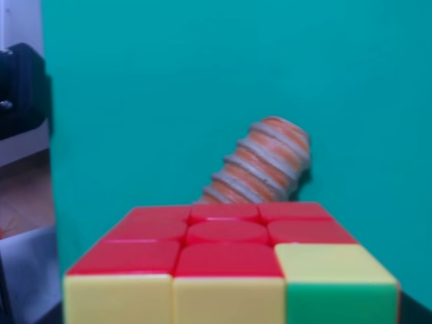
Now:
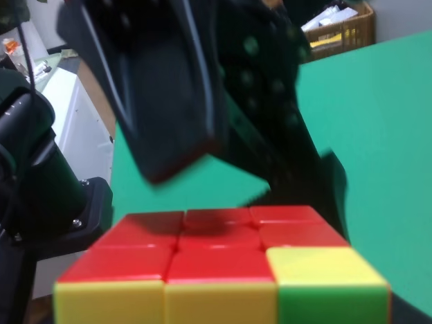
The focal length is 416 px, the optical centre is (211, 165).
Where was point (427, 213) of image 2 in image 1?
[406, 55]
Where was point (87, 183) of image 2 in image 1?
[10, 52]
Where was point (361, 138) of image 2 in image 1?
out of view
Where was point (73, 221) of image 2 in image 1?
[1, 103]
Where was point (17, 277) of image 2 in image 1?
out of view
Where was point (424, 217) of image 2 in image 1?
[402, 60]
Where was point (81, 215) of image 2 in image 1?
[9, 95]
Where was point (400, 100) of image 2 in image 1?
out of view
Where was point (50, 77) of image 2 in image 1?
out of view
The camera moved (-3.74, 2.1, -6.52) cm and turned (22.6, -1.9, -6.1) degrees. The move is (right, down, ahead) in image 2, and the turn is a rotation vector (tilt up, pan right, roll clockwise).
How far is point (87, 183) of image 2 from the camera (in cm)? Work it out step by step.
Match in image 1: (10, 52)
Lens distortion: small
With the camera's turn undone = (10, 52) rotated by (-22.6, 1.9, 6.1) degrees = (37, 200)
Disparity in x = 37 − 87 = -50 px
Pixels from centre = 37 − 211 = -174 px
Depth = (focal length × move right − pixels from centre × move ahead) ÷ disparity = (416 × (-3.74) − (-174) × (-6.52)) ÷ (-50) = (-1555.84 − 1134.48) ÷ (-50) = -2690.32 ÷ (-50) = 53.8 cm
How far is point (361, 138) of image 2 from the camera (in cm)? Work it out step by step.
Match in image 1: out of view, so can't triangulate
Estimated depth ≈ 54.1 cm
